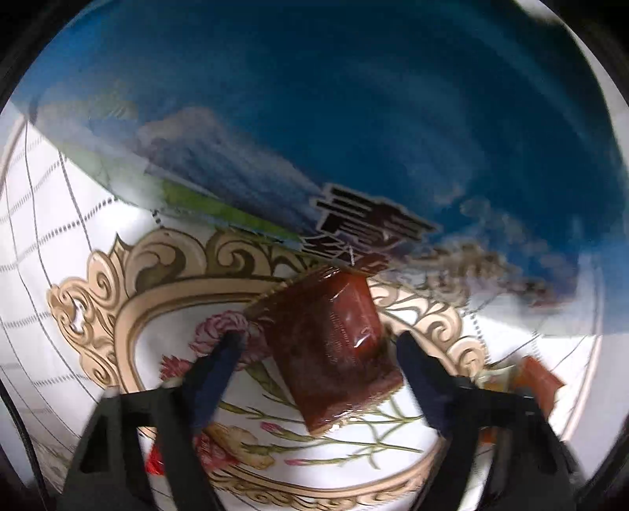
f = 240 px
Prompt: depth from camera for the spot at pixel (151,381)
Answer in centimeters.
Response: approx. 12.5 cm

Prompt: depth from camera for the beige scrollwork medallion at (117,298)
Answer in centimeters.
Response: approx. 12.1 cm

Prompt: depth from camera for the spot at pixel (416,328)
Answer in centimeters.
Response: approx. 14.0 cm

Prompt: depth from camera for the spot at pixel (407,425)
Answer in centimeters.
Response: approx. 14.3 cm

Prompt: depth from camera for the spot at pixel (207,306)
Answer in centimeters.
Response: approx. 12.7 cm

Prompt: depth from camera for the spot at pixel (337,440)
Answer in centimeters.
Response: approx. 13.9 cm

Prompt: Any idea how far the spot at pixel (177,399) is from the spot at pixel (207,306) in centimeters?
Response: approx. 7.1 cm

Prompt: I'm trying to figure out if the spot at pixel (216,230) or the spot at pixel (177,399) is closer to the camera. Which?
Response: the spot at pixel (177,399)

